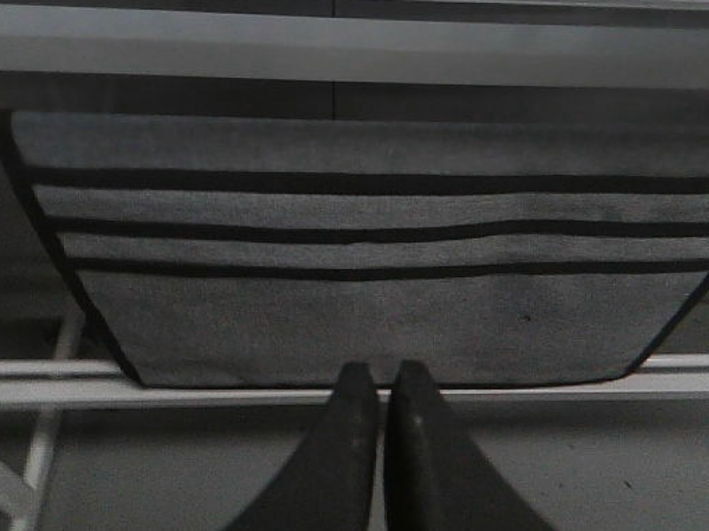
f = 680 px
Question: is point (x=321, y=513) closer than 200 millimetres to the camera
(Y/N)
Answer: Y.

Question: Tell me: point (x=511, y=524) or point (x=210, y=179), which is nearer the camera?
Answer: Point (x=511, y=524).

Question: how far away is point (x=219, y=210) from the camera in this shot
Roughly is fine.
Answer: 359 millimetres.

